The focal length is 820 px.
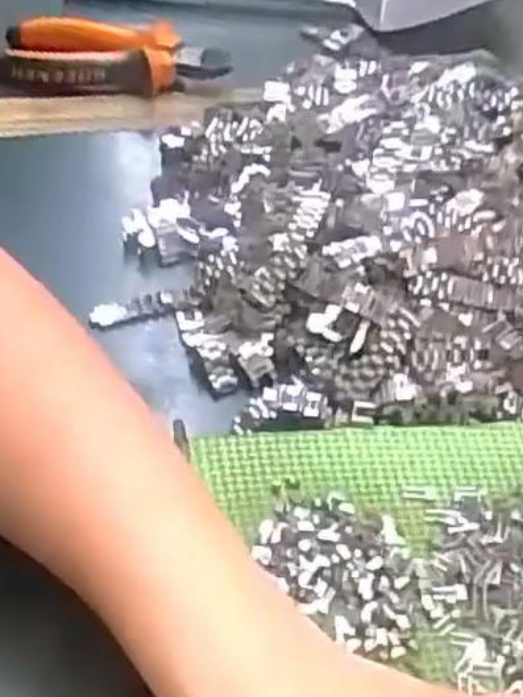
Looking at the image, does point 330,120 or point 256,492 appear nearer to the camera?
point 256,492

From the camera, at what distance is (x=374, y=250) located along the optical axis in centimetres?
41.4

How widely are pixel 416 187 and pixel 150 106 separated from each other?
0.679 feet

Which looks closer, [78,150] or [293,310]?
[293,310]

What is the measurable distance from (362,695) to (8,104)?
0.449 metres

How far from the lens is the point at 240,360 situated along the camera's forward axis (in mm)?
402

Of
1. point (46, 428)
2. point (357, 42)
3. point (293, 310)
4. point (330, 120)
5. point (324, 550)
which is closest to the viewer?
point (46, 428)

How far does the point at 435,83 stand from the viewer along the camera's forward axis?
0.524m

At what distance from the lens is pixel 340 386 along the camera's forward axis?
15.67 inches

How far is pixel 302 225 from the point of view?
425 millimetres

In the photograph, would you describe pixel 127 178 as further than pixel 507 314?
Yes

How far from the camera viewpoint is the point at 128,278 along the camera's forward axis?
457 millimetres

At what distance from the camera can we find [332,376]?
40.0cm

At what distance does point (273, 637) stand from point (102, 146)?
1.248 ft

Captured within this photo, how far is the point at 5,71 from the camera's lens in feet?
1.838

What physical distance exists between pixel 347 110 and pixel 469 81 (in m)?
0.076

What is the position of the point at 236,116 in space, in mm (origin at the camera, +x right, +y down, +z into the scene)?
(-18, -133, 517)

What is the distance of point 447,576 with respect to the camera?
33.5 centimetres

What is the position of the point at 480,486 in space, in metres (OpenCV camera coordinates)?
(0.092, 0.061, 0.368)

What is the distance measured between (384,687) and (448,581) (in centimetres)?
10.5

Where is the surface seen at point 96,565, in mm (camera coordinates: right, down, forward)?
(-47, 63, 228)

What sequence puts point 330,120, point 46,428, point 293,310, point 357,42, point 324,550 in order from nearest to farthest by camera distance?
point 46,428 → point 324,550 → point 293,310 → point 330,120 → point 357,42

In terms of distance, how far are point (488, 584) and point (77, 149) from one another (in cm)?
36.1
